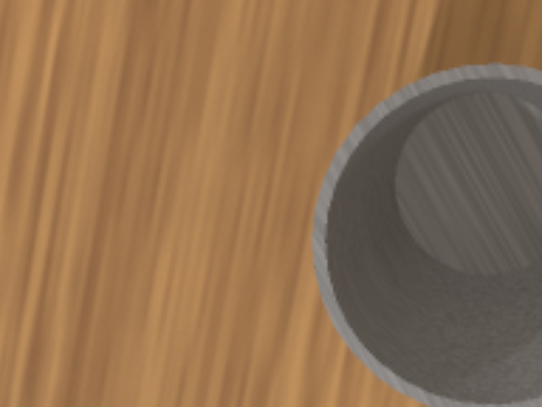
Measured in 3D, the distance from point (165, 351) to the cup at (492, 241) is 9.9 centimeters.
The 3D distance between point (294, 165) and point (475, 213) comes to 5.2 centimeters.
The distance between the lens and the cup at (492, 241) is 41.8 centimeters.
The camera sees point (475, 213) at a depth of 41.7 centimeters.
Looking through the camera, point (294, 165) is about 42.5 centimeters away.
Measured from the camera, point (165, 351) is 43.9 centimeters away.
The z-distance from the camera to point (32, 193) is 43.6 centimeters.
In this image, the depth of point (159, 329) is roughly 43.8 centimeters.
